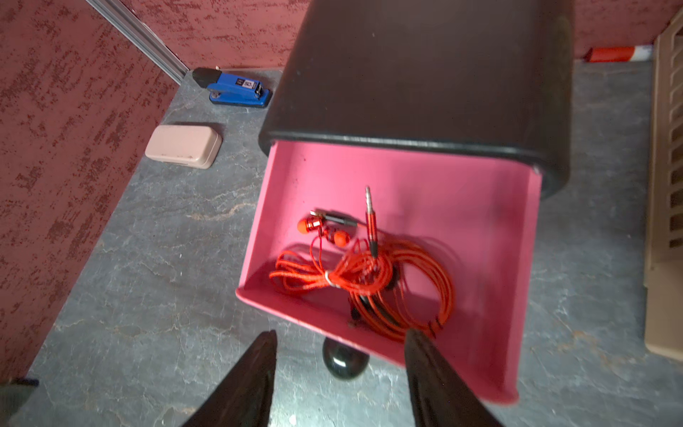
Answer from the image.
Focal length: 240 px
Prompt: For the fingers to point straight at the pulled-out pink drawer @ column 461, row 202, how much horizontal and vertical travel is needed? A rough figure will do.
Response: right 0.08 m, then up 0.02 m

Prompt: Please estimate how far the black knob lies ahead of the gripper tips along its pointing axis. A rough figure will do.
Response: 0.03 m

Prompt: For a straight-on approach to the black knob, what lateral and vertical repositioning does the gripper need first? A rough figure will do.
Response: right 0.00 m, then down 0.05 m

